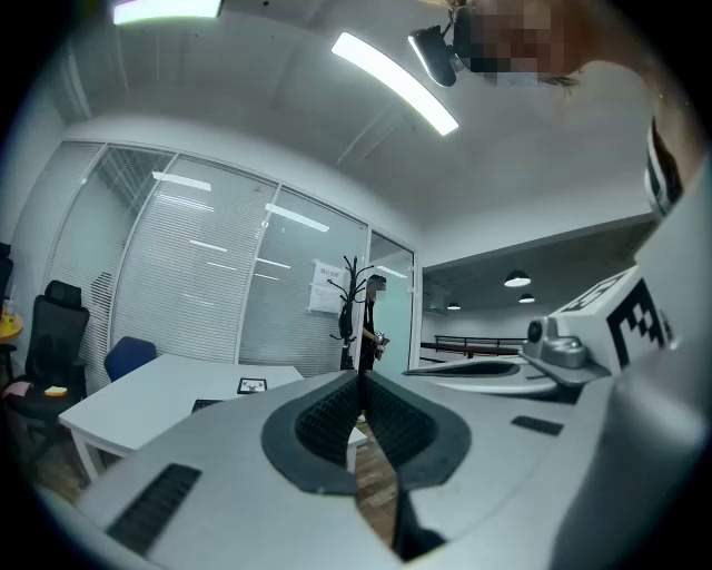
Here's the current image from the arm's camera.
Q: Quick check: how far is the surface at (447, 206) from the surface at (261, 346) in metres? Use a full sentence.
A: The vector from the surface at (447, 206) to the surface at (261, 346) has a length of 2.9 m.
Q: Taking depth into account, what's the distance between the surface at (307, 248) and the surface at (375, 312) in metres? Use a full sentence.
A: The distance of the surface at (307, 248) from the surface at (375, 312) is about 1.0 m.
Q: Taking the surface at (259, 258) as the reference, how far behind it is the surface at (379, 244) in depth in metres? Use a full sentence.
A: Taking the surface at (259, 258) as the reference, the surface at (379, 244) is farther away by 0.8 m.
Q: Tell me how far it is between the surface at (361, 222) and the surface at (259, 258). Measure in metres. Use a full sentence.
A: The surface at (361, 222) and the surface at (259, 258) are 1.2 m apart.
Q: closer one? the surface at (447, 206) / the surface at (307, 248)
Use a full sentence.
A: Looking at the surface at (447, 206) and the surface at (307, 248), what sits nearer the lens is the surface at (307, 248).
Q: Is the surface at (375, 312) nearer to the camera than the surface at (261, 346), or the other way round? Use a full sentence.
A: In this photo, of the surface at (261, 346) and the surface at (375, 312), the one closer to the camera is the surface at (261, 346).
